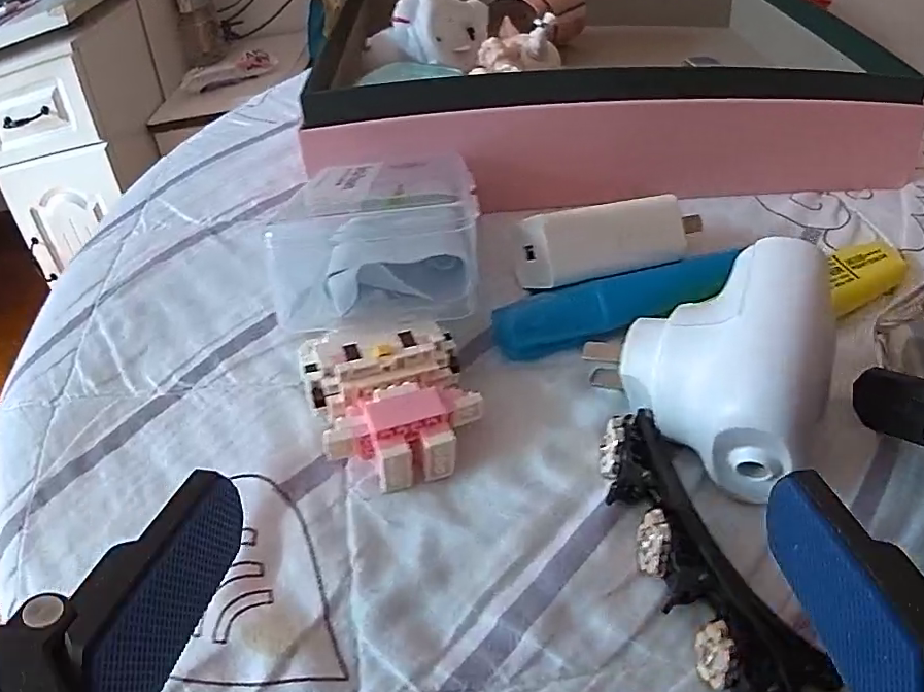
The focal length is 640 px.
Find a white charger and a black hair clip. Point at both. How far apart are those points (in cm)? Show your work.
White charger: pixel (629, 234), depth ≈ 19.7 cm
Black hair clip: pixel (750, 652), depth ≈ 11.1 cm
Offset across the image ≈ 9.5 cm
Depth offset = 19.7 − 11.1 = 8.6 cm
Distance = √(offset across the image² + depth offset²) = √(9.5² + 8.6²) = 12.8 cm
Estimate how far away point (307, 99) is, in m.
0.22
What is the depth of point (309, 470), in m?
0.16
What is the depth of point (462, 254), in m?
0.18
